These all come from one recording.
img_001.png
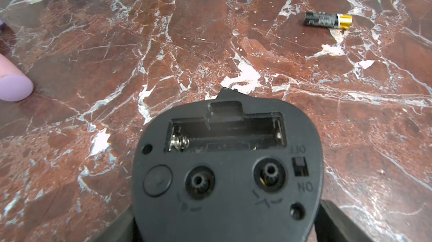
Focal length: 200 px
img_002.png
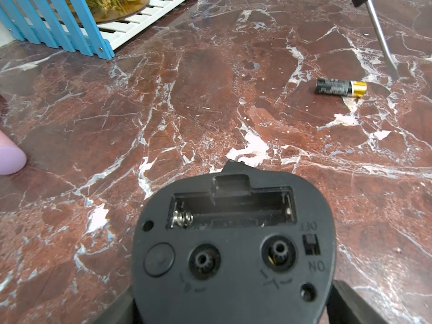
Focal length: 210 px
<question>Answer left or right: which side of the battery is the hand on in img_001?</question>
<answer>left</answer>
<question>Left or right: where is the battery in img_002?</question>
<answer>right</answer>
